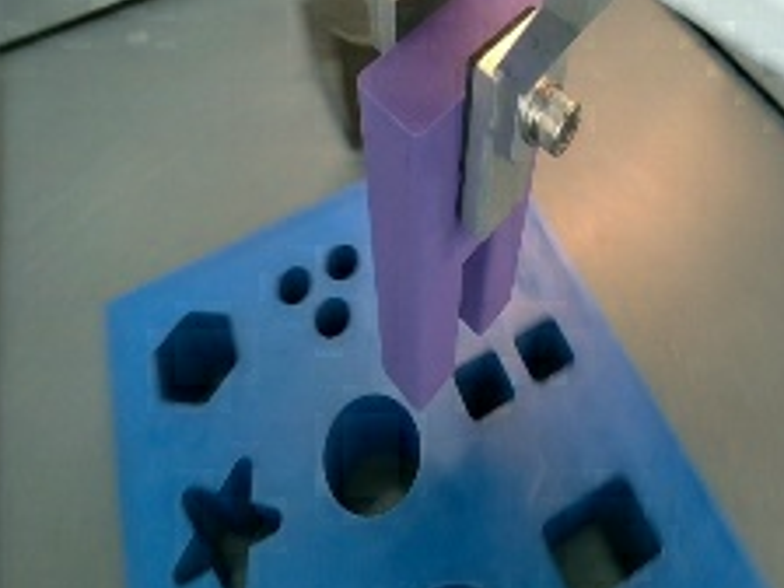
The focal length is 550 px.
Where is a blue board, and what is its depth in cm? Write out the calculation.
Position in the image: (295, 526)
Edges: (119, 479), (674, 438)
Apparent size = sqrt((674 - 119)**2 + (479 - 438)**2) = 557 px
True size ~ 24.4 cm
Depth = focal length * true size / apparent size = 550 * 24.4 / 557 = 24.1 cm
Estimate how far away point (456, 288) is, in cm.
16.7
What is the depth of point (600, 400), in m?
0.247
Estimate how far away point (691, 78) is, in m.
0.416
